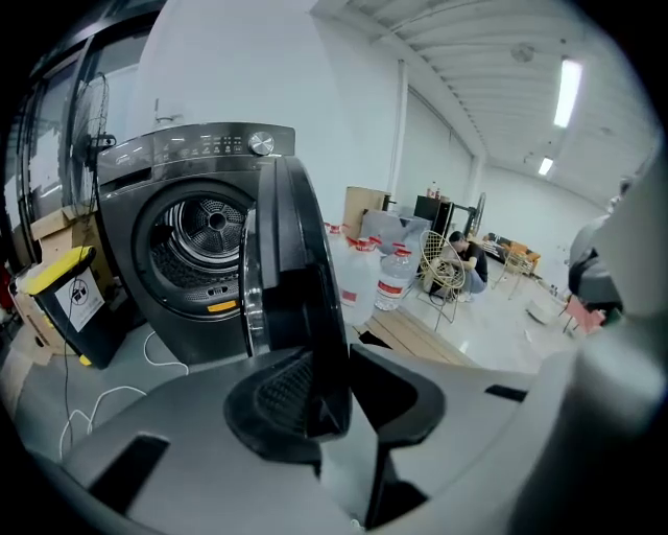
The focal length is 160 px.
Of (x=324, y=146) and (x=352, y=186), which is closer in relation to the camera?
(x=324, y=146)

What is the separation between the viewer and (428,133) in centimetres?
178.7

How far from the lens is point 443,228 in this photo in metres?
2.009

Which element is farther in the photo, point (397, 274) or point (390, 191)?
point (390, 191)

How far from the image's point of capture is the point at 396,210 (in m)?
2.123

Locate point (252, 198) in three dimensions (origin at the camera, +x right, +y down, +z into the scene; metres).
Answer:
(-0.229, -0.196, 0.393)

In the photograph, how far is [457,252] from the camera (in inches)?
64.14

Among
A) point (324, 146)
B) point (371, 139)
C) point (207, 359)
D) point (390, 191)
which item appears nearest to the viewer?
point (207, 359)

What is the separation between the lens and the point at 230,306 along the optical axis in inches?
20.16

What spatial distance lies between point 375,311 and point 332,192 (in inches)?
42.17

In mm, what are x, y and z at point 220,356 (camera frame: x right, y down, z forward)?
(-502, 397, 556)

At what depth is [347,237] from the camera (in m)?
0.838

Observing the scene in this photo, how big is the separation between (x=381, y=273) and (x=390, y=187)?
111.4cm

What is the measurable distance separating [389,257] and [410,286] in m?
0.861

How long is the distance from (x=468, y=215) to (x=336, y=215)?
2.244 metres

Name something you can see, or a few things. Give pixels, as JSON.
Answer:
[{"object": "door", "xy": [296, 261]}, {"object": "washing machine", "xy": [198, 241]}]

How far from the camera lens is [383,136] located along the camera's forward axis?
1329 mm

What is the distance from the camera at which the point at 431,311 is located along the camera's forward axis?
1.431m
